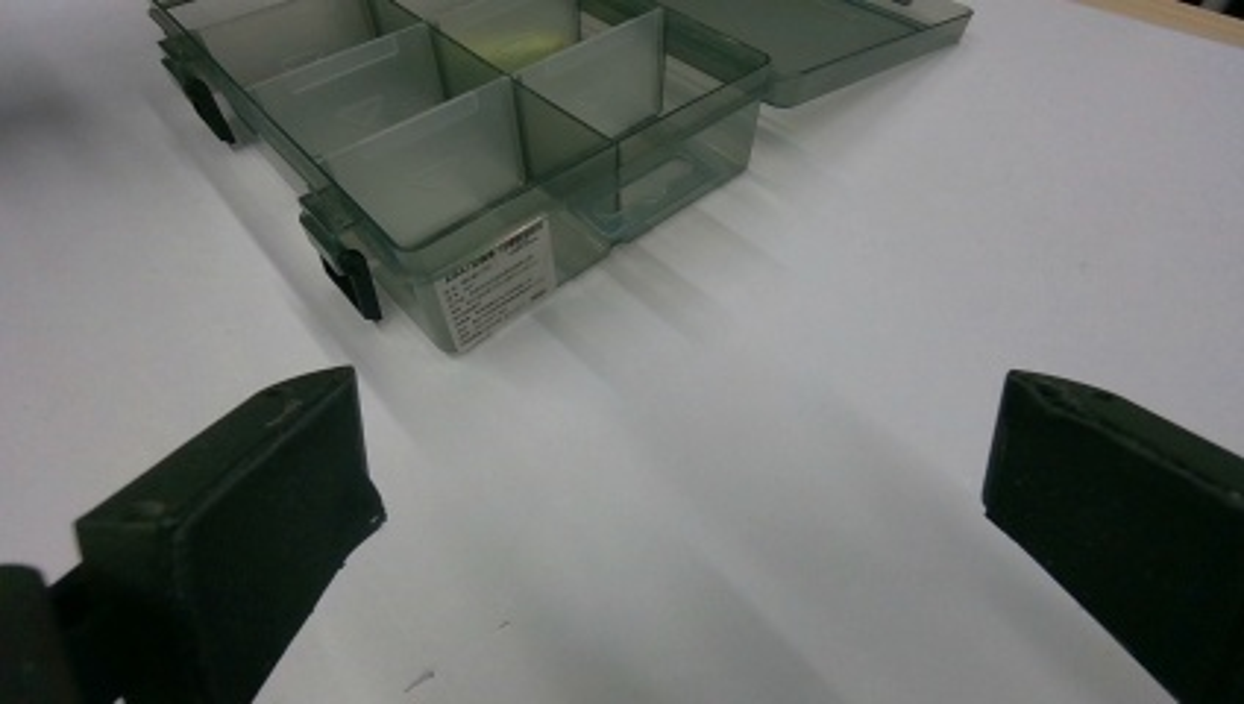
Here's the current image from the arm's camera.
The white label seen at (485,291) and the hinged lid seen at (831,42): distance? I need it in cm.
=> Roughly 20.9 cm
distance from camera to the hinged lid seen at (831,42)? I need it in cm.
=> Roughly 28.0 cm
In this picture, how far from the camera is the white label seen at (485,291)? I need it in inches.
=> Roughly 6.6 in
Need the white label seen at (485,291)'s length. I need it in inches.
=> Roughly 1.3 in
